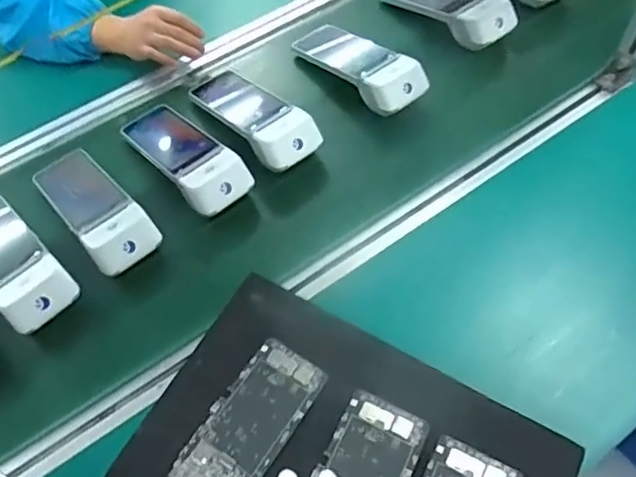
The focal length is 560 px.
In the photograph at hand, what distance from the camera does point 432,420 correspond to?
50.1cm

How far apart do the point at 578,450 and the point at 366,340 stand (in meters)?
0.20

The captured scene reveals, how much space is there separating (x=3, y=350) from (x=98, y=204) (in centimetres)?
20.1

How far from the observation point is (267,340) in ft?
1.80

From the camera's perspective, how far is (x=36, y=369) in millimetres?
616

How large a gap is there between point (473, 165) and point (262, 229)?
29.1cm

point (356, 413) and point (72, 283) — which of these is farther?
point (72, 283)

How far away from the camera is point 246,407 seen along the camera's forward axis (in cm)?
51.5

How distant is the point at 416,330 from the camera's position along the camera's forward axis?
60.5 cm

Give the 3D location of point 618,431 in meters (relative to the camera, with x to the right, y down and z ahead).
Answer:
(0.288, 0.186, 0.561)

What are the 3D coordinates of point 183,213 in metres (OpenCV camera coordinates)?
(-0.174, -0.032, 0.710)

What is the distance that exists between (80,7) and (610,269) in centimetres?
85.9

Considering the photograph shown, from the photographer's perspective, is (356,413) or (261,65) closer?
(356,413)

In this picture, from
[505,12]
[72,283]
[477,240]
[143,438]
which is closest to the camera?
[143,438]

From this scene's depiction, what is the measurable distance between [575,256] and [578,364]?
0.15 meters

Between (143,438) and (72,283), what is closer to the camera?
(143,438)

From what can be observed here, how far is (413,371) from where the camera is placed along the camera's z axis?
1.691ft

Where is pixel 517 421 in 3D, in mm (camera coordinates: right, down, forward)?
(170, 157, 493)

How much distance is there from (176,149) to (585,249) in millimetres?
532

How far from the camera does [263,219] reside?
72.8 cm

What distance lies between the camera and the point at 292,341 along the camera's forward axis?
0.55m

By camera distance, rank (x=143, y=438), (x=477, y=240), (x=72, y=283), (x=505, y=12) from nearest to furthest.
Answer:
(x=143, y=438), (x=72, y=283), (x=477, y=240), (x=505, y=12)

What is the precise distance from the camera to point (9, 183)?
750 mm
